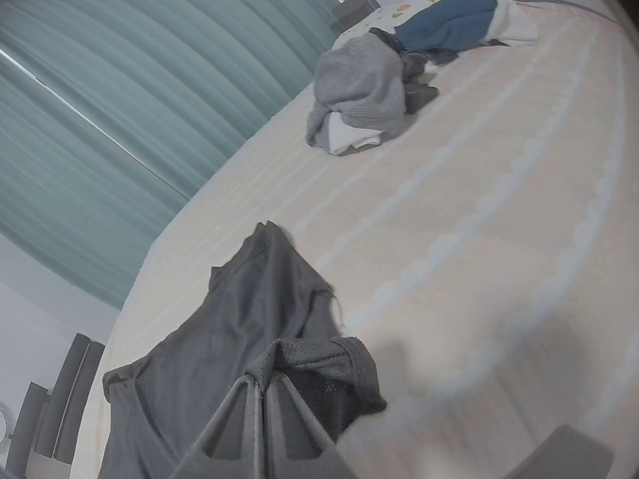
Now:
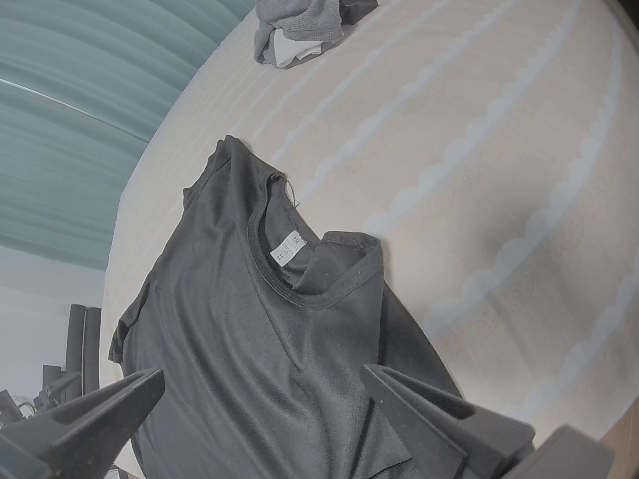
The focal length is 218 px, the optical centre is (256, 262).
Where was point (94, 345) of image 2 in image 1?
[88, 381]
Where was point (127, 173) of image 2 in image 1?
[162, 224]
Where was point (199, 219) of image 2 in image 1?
[223, 309]
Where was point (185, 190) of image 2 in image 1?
[214, 269]
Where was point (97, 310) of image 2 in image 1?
[100, 348]
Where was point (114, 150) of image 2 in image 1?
[155, 200]
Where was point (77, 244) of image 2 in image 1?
[99, 278]
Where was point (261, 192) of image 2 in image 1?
[301, 303]
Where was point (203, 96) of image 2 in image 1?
[247, 168]
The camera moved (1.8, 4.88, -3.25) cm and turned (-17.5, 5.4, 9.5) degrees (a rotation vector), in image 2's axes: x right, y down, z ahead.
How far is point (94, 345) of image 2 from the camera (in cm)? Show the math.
In image 1: (88, 381)
Lens distortion: too large to triangulate
Depth ~ 175.7 cm
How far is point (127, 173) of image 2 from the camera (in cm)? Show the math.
In image 1: (162, 224)
Lens distortion: too large to triangulate
Depth ~ 145.4 cm
